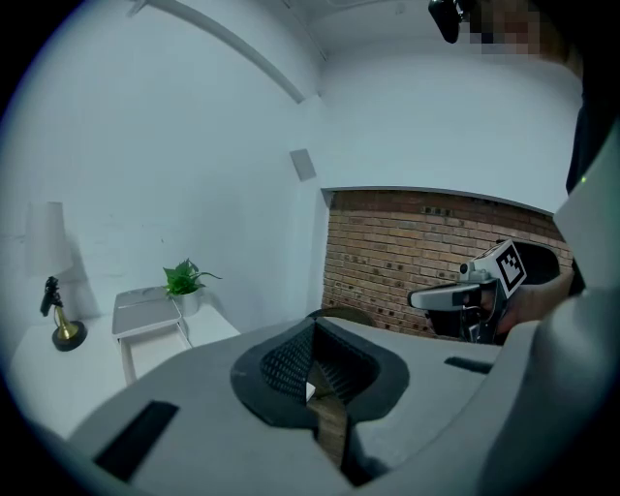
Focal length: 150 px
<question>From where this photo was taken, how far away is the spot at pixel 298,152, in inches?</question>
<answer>~35.9 in</answer>
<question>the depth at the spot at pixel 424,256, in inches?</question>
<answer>~33.4 in</answer>
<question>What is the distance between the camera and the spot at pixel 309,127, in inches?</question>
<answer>~37.9 in</answer>
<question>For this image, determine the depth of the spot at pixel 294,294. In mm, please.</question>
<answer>~1148 mm</answer>
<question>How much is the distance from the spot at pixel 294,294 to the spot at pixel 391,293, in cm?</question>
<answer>~75.3 cm</answer>
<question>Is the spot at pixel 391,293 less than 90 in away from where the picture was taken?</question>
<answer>yes</answer>
